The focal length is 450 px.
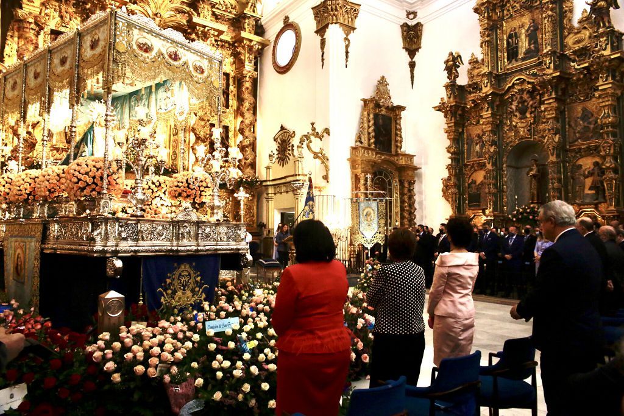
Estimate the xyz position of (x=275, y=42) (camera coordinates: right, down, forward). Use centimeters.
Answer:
(-146, -655, 1797)

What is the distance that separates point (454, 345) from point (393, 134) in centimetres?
1388

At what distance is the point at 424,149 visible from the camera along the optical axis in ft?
56.6

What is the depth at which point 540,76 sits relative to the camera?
13.4m

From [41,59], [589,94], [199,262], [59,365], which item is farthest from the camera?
[589,94]

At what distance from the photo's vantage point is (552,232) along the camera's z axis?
3010 mm

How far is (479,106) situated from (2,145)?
14.1 m

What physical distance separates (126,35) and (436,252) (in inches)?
349

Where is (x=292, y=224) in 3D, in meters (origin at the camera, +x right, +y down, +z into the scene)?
(-0.72, 0.59, 16.36)

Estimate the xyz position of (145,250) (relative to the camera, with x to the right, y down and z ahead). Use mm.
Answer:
(-2110, 532, 5730)

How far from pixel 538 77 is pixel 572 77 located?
2.91ft

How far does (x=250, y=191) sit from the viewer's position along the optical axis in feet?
56.5

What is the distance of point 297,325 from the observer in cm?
257

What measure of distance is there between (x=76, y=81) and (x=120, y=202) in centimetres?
194

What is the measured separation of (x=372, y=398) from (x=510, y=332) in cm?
568

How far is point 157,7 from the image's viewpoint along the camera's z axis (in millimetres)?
16172

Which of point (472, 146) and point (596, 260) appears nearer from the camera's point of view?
point (596, 260)

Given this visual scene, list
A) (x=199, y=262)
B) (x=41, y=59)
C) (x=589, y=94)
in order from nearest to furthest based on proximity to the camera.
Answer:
(x=199, y=262)
(x=41, y=59)
(x=589, y=94)

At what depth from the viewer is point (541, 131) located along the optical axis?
13609 mm

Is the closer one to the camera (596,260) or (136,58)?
(596,260)

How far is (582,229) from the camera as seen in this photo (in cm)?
584

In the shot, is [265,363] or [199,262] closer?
[265,363]

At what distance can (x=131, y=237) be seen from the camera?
5.68 meters
